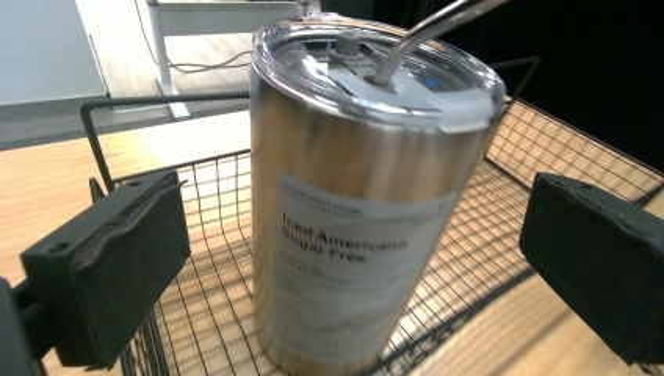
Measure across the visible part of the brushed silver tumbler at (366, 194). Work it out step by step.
Real size ≈ 7.5 cm
Opposite edges: (252, 194), (458, 194)
Size in the image = 458 - 252 = 206 px
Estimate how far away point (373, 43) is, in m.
0.140
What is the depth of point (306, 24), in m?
0.135
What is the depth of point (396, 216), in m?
0.111
